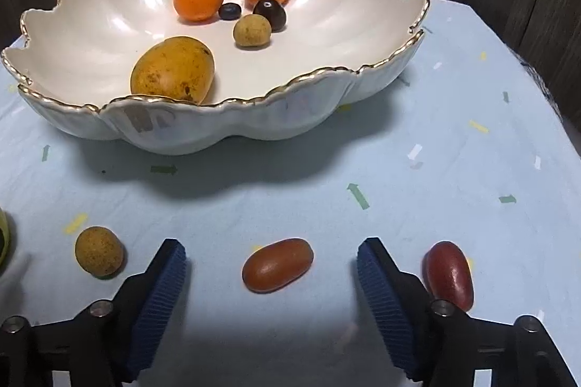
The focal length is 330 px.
1. If the mango should be pushed toward the darker red fruit at 448,275, do the fingers go on its left or right side in the camera image?
[1] right [2] left
[2] left
2. Would a camera move just long enough to touch the darker red fruit at 448,275 be too short to touch the mango?
[1] yes [2] no
[1] yes
3. A robot reported the mango as the more distant object compared with the darker red fruit at 448,275. Was that report accurate?
[1] yes [2] no
[1] yes
4. Calling sorted(objects, key=lambda o: o.y) on pixel coordinates with y pointing down, which is last, the mango or the darker red fruit at 448,275?
[1] the darker red fruit [2] the mango
[1] the darker red fruit
5. Which way would a fan aimed from the mango at the darker red fruit at 448,275 push the air, left or right as seen by the camera?
[1] left [2] right
[2] right
